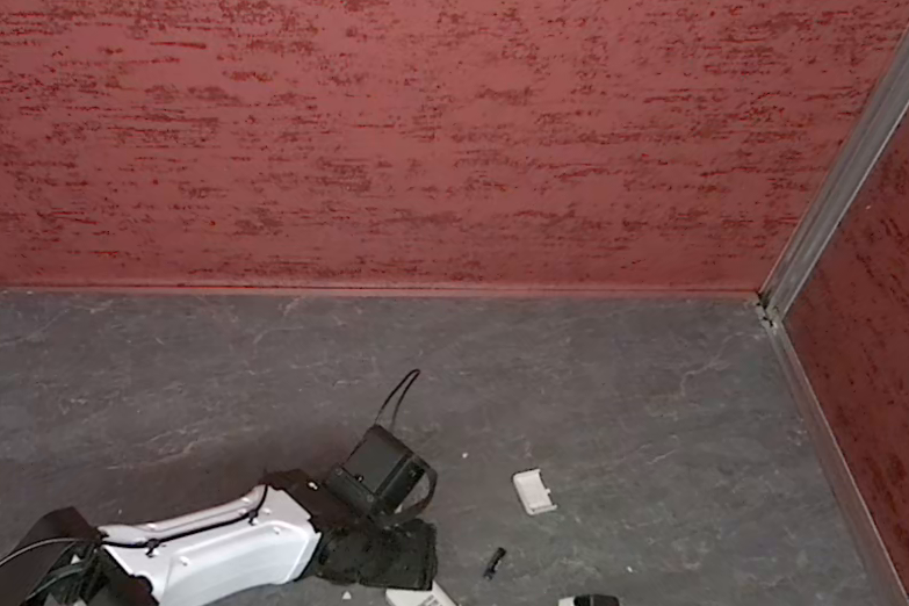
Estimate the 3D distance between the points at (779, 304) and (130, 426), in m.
0.962
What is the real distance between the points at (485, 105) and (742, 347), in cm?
51.3
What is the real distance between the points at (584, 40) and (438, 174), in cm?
23.8
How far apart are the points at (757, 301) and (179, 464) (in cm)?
88.9
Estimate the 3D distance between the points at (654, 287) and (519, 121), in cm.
38.8
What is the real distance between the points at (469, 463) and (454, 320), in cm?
25.3
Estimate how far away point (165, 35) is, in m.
0.957
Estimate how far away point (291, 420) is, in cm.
109.7
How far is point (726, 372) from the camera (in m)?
1.158
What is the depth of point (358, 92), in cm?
101.4
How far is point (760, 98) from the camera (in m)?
1.025
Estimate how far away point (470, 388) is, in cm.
113.3
